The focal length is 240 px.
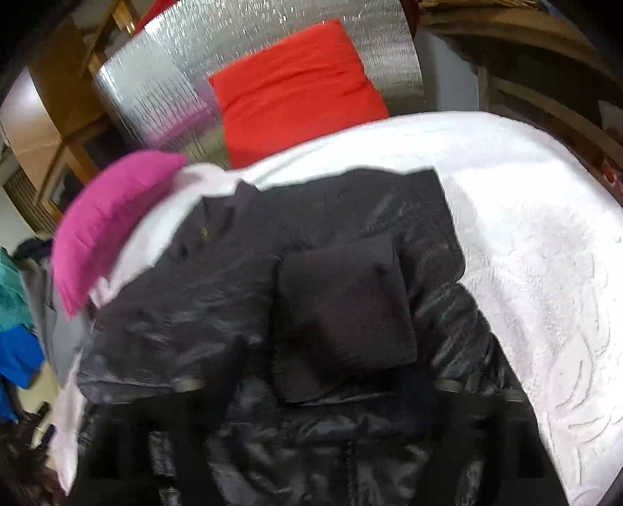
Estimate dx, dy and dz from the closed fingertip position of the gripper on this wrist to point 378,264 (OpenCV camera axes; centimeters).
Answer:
(3.4, -4.2, 0.2)

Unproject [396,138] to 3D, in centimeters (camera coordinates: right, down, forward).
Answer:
(11.9, -19.8, 29.8)

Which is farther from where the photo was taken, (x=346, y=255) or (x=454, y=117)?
(x=454, y=117)

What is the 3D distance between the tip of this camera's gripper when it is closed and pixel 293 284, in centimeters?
3.8

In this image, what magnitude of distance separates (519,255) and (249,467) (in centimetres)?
22.9

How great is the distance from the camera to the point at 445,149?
24.5cm

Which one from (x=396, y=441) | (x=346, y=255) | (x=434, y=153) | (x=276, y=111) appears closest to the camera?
(x=396, y=441)

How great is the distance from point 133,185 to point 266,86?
0.373 metres

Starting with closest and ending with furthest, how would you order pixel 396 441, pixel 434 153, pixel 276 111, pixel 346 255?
pixel 396 441, pixel 346 255, pixel 434 153, pixel 276 111

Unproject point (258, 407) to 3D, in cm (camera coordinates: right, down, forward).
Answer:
(-3.2, 7.5, 11.6)

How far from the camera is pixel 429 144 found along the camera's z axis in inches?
10.31

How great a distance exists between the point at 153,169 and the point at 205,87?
0.425 m

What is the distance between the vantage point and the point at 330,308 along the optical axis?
128 millimetres

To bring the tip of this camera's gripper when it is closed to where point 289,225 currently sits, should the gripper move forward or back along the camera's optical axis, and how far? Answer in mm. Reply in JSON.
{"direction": "forward", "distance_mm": 83}

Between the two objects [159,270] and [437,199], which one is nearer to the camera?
[437,199]

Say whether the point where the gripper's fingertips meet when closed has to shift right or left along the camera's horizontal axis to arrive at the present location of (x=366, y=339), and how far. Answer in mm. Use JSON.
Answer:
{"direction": "right", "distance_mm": 24}

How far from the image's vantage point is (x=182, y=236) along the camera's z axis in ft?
1.013

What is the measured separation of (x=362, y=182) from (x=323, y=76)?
40.1 centimetres

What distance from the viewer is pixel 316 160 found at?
1.066 ft

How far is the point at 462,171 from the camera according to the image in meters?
0.203

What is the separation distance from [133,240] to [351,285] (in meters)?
0.419

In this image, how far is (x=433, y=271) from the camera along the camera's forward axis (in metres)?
0.120

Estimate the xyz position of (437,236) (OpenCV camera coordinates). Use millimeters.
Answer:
(77, -23, 136)

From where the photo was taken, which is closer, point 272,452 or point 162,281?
point 272,452

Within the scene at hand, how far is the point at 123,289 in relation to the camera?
0.980 feet

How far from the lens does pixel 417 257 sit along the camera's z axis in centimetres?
13.1

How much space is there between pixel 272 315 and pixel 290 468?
90 millimetres
